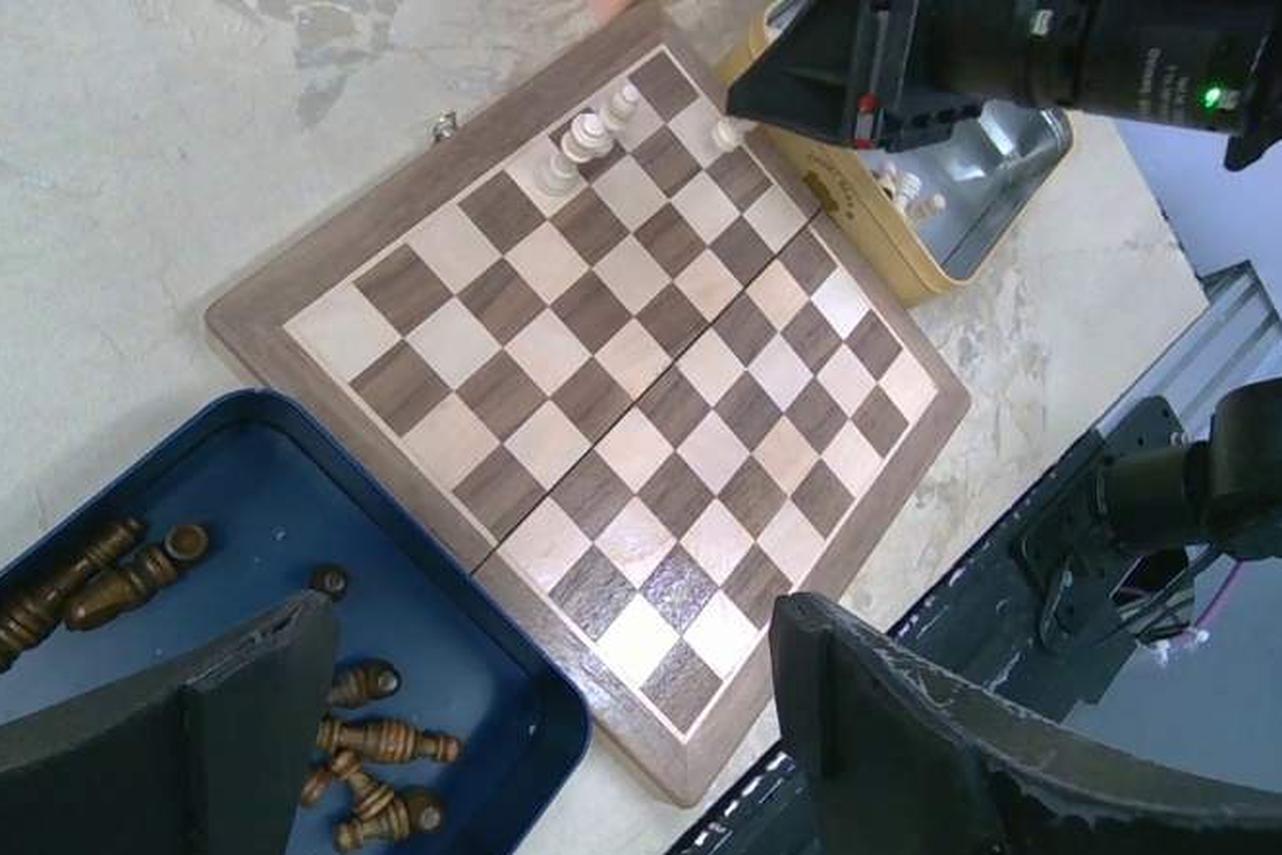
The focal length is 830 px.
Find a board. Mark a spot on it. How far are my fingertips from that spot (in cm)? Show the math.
Where the fingertips would meet: at (563, 612), depth ≈ 14.8 cm
Board: at (632, 381), depth ≈ 38.4 cm
Ahead = object depth − fingertip depth = 38.4 − 14.8 = 23.6 cm
Right of the fingertips ≈ 1.9 cm
Down from the fingertips ≈ -6.6 cm
Distance = √(ahead² + right² + down²) = √(23.6² + 1.9² + (-6.6)²) = 24.6 cm
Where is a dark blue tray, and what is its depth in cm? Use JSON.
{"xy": [250, 473], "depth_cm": 32.5}
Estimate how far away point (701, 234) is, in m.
0.416
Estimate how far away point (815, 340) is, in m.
0.436
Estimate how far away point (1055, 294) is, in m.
0.571
